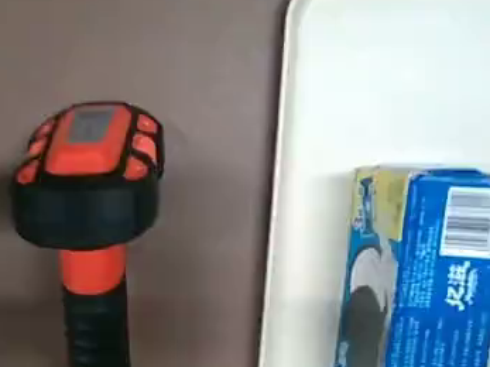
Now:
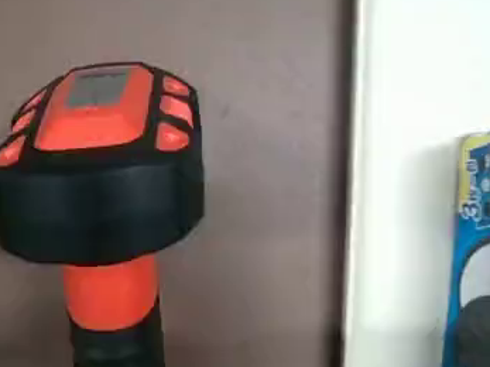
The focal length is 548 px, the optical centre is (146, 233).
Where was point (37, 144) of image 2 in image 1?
[46, 168]
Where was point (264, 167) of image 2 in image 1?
[212, 182]
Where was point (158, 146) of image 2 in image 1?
[126, 175]
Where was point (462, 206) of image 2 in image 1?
[354, 220]
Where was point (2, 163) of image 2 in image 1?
[22, 180]
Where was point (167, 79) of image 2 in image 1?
[141, 118]
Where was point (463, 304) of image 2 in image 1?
[352, 290]
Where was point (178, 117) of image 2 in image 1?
[144, 152]
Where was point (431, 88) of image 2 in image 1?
[336, 130]
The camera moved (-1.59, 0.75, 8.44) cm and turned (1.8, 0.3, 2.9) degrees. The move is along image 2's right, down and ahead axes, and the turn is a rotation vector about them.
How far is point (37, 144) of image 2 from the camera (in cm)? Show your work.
Same point in image 1: (46, 168)
Lens distortion: small
Corrected for the turn = (46, 168) rotated by (-1.8, -0.3, -2.9) degrees = (41, 191)
Shift in y = 191 - 144 = 47 px
Pixels from centre = 191 - 233 = -42 px
Depth = (focal length * move down - pixels from centre * move ahead) / shift = (548 * 0.75 - (-42) * 8.44) / 47 = (411 - (-354.48)) / 47 = 765.48 / 47 = 16.3 cm
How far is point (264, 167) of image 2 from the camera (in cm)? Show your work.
Same point in image 1: (212, 182)
Lens distortion: small
Corrected for the turn = (212, 182) rotated by (-1.8, -0.3, -2.9) degrees = (207, 196)
Shift in x = 207 - 264 = -57 px
Pixels from centre = 207 - 146 = 61 px
Depth = (focal length * move right - pixels from centre * move ahead) / shift = (548 * (-1.59) - 61 * 8.44) / (-57) = (-871.32 - 514.84) / (-57) = -1386.16 / (-57) = 24.3 cm
